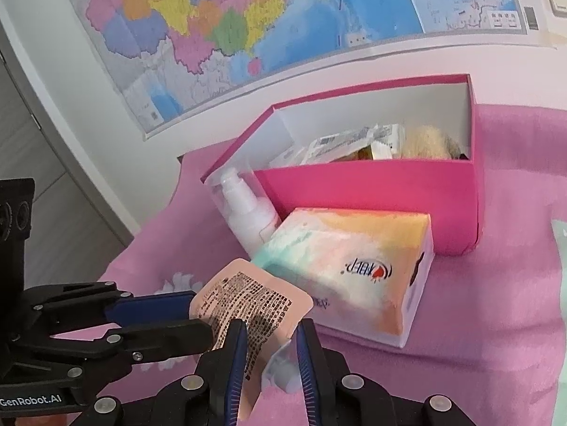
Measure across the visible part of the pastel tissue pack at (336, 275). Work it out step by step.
Real span ≈ 8.9 cm
Edges: (321, 324), (358, 210)
Span in pixels = √((358 - 321)² + (324 - 210)²) = 120 px
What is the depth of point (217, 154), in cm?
58.2
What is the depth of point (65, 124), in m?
1.073
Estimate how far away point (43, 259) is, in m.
1.100
